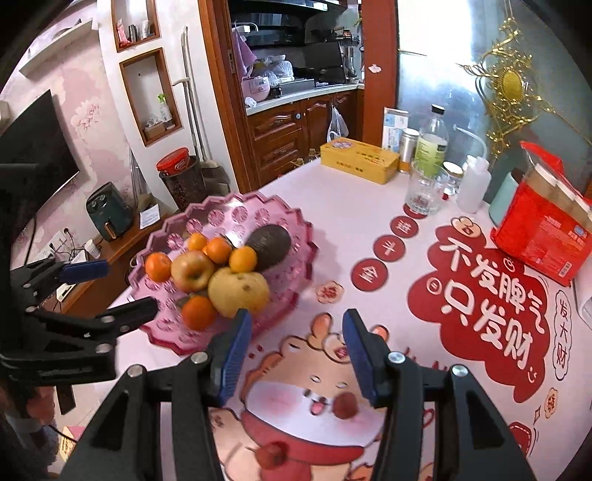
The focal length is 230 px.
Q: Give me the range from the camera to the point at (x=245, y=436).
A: Approximately 0.190 m.
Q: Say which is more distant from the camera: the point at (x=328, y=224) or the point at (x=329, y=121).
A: The point at (x=329, y=121).
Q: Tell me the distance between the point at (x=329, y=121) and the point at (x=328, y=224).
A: Approximately 1.566 m.
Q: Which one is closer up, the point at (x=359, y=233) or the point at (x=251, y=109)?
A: The point at (x=359, y=233).
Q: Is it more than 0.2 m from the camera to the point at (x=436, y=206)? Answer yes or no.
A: Yes.
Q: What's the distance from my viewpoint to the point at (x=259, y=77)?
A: Approximately 1.005 m.
